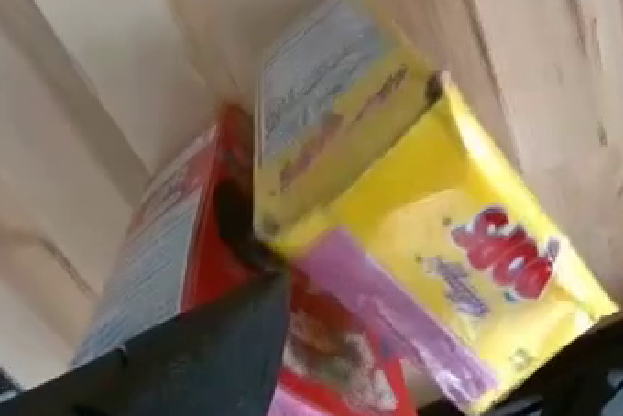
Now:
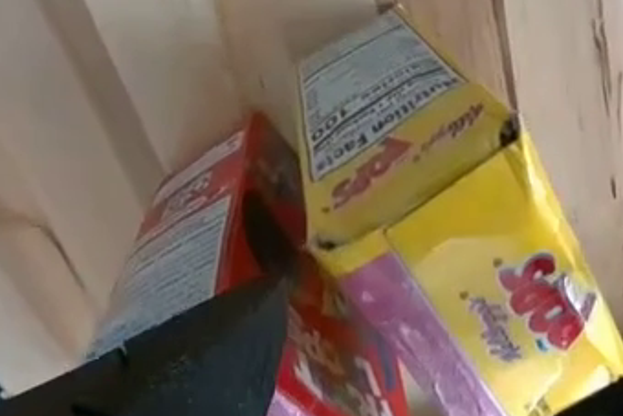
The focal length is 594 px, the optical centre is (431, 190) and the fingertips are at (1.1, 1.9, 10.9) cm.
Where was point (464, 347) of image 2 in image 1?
[430, 308]
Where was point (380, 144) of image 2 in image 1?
[319, 121]
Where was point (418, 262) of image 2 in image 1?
[366, 232]
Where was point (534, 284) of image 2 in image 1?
[489, 239]
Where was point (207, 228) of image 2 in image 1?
[180, 220]
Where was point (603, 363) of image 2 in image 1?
[580, 307]
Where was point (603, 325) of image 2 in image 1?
[573, 268]
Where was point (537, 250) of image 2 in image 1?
[485, 204]
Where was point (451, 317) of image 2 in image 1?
[410, 281]
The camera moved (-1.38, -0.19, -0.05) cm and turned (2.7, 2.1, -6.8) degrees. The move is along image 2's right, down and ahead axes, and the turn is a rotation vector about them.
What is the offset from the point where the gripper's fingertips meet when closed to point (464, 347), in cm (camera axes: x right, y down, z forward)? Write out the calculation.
Match in image 1: (430, 308)
Lens distortion: small
With the camera's turn undone = (430, 308) rotated by (-2.7, -2.1, 6.8) degrees = (392, 335)
Shift in x = 392 - 464 = -72 px
Pixels from centre = 392 - 431 = -39 px
Depth = (focal length * move right - pixels from centre * move ahead) / shift = (594 * (-1.38) - (-39) * (-0.05)) / (-72) = (-819.72 - 1.95) / (-72) = -821.67 / (-72) = 11.4 cm
Right of the camera = (x - centre x) * depth / focal length = (464 - 431) * 11.4 / 594 = 0.6 cm
Down from the camera = (y - centre y) * depth / focal length = (347 - 190) * 11.4 / 594 = 3.0 cm
From the fingertips = (right, down, depth) - fingertips = (0.6, 3.0, 11.4) - (1.1, 1.9, 10.9) = (-0.5, 1.1, 0.5) cm
Between the fingers? maybe
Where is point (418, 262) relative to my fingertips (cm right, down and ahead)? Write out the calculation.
Match in image 1: (366, 232)
Lens distortion: small
With the camera's turn undone = (366, 232) rotated by (-2.7, -2.1, 6.8) degrees = (337, 251)
Shift in x = 337 - 418 = -81 px
Pixels from centre = 337 - 431 = -94 px
Depth = (focal length * move right - pixels from centre * move ahead) / shift = (594 * (-1.38) - (-94) * (-0.05)) / (-81) = (-819.72 - 4.7) / (-81) = -824.42 / (-81) = 10.2 cm
Right of the camera = (x - centre x) * depth / focal length = (418 - 431) * 10.2 / 594 = -0.2 cm
Down from the camera = (y - centre y) * depth / focal length = (262 - 190) * 10.2 / 594 = 1.2 cm
From the fingertips = (right, down, depth) - fingertips = (-0.2, 1.2, 10.2) - (1.1, 1.9, 10.9) = (-1.3, -0.7, -0.7) cm
Between the fingers? yes
